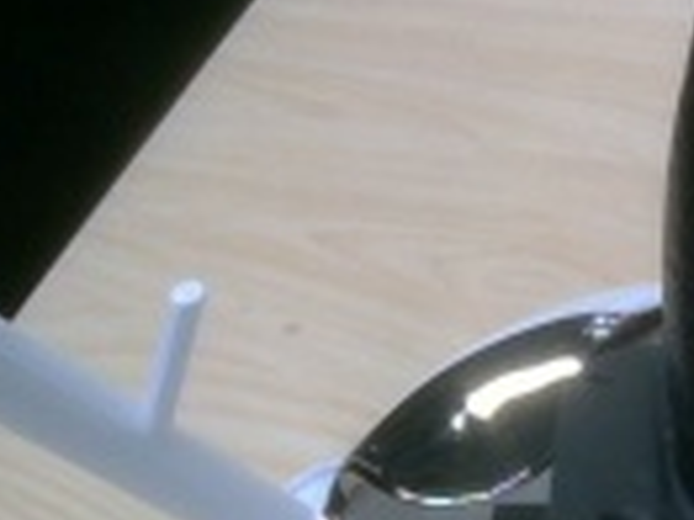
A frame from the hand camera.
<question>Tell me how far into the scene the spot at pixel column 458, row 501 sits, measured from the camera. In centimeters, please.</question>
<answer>17.2 cm</answer>
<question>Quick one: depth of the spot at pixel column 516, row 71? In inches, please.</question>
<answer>16.9 in</answer>
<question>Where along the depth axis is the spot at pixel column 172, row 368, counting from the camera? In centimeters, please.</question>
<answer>27.6 cm</answer>
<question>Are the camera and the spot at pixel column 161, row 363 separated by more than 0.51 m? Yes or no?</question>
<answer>No</answer>
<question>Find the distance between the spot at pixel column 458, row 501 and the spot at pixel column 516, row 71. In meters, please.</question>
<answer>0.281 m</answer>
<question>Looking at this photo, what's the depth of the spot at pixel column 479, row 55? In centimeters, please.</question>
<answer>44.9 cm</answer>
